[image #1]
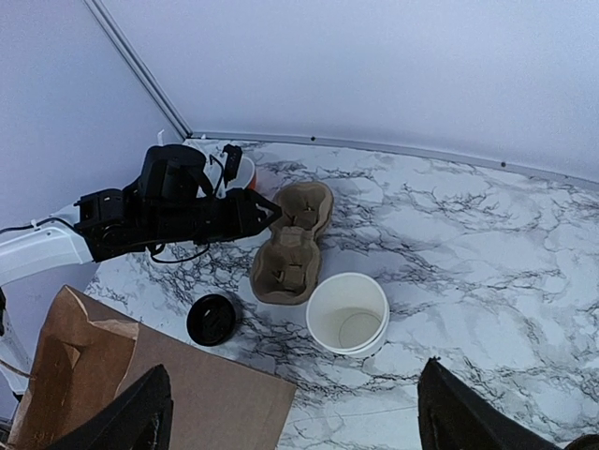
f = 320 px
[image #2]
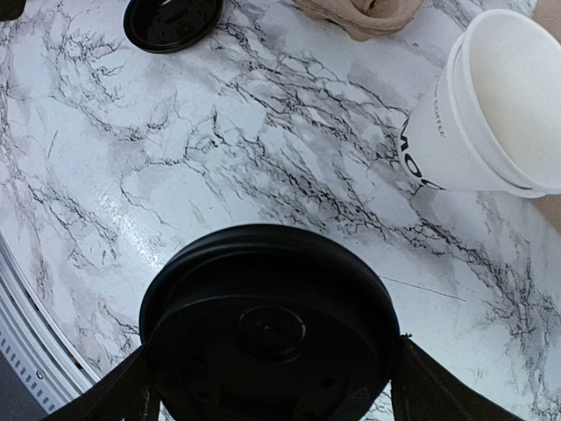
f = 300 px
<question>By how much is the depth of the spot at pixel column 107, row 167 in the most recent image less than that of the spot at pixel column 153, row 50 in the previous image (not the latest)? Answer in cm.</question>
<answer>45.5 cm</answer>
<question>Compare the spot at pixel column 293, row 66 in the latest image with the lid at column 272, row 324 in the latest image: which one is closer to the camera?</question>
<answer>The lid at column 272, row 324 in the latest image</answer>
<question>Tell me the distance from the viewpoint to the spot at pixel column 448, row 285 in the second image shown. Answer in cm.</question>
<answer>About 21.2 cm</answer>
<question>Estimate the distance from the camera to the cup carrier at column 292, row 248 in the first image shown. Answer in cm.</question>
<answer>About 49.6 cm</answer>
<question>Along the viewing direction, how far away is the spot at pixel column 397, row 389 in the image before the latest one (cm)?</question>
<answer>About 36.9 cm</answer>
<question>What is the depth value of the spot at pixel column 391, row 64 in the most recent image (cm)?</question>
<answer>About 21.9 cm</answer>
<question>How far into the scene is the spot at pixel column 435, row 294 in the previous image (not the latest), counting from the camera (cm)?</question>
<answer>About 42.3 cm</answer>
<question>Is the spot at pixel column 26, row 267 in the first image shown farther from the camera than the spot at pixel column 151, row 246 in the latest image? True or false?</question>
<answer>True</answer>
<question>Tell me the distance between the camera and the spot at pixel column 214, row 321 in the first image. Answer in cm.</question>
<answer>About 51.4 cm</answer>
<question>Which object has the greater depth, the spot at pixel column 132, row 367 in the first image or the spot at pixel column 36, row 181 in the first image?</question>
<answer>The spot at pixel column 36, row 181 in the first image</answer>
